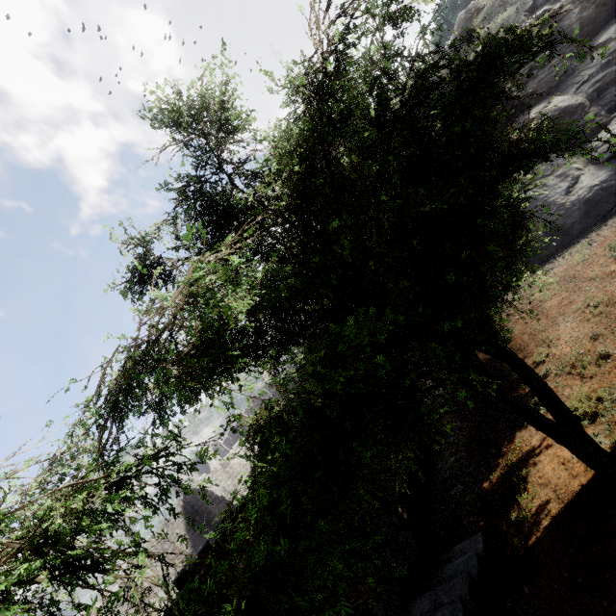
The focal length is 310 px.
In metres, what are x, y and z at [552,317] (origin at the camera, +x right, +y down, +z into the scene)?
(9.85, 0.37, 12.39)

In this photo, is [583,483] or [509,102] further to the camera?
[509,102]

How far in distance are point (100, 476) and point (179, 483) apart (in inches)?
25.5

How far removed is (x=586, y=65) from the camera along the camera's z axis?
54.4ft

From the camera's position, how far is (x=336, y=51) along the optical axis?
4289mm

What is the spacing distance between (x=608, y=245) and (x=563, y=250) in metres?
2.86

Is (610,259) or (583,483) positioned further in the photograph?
(610,259)

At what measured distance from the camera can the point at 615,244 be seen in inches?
477

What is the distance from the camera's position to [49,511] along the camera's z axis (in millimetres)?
1980

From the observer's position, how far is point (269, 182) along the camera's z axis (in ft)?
21.5

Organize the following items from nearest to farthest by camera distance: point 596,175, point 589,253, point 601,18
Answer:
point 589,253 < point 596,175 < point 601,18

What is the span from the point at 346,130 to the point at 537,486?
32.5 ft

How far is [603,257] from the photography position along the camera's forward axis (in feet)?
40.2

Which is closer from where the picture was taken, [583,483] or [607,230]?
[583,483]

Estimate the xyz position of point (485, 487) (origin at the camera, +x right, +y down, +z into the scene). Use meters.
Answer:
(5.54, 5.60, 9.61)

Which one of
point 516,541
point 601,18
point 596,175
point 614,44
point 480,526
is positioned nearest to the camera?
point 516,541

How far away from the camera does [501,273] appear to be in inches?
733

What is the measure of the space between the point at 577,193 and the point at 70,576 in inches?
817

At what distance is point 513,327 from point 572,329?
11.1 ft

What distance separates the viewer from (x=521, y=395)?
10.9 meters

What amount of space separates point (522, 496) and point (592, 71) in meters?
21.2

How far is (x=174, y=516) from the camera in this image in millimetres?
2465

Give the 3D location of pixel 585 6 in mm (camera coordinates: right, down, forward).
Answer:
(15270, -16593, 16938)
